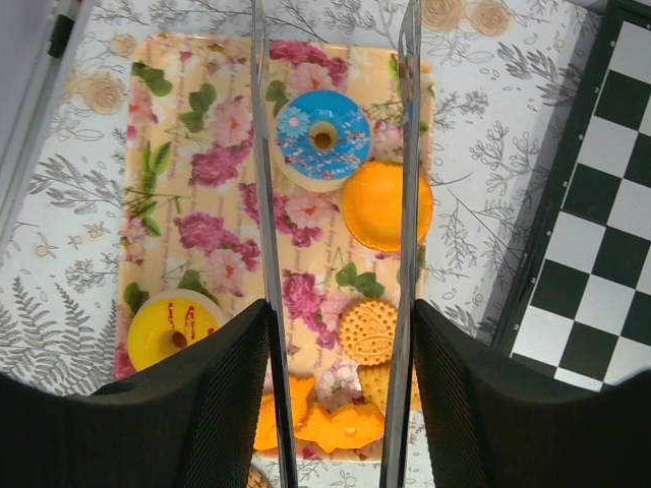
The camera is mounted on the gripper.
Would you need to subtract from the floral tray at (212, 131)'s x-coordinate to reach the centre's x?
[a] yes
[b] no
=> b
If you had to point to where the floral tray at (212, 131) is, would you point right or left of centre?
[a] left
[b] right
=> a
